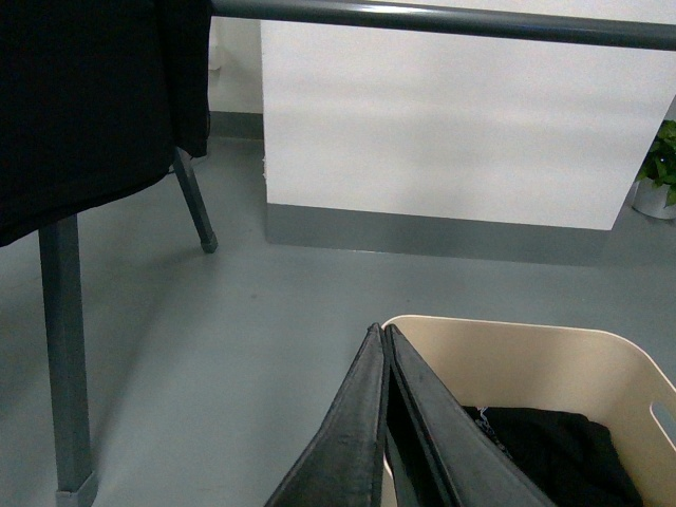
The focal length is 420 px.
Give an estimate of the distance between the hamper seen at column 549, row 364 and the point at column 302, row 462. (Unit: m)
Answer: 0.674
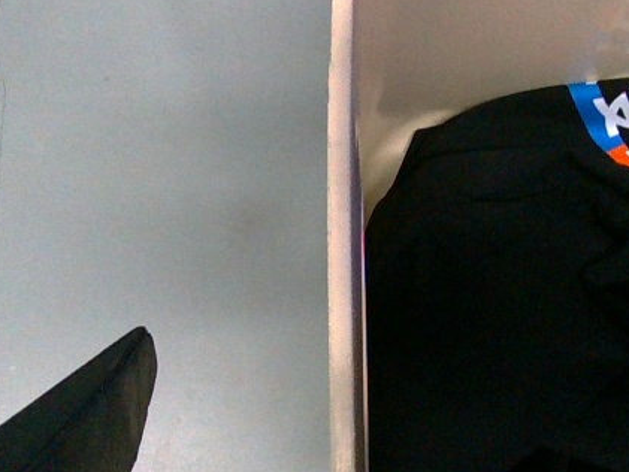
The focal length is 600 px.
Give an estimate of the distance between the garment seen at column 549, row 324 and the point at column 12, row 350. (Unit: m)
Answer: 0.267
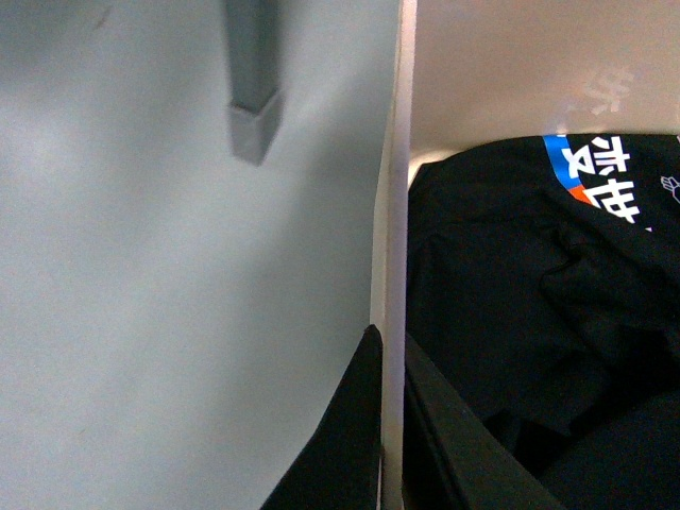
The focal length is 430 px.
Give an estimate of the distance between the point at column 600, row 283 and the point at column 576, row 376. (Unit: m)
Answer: 0.055
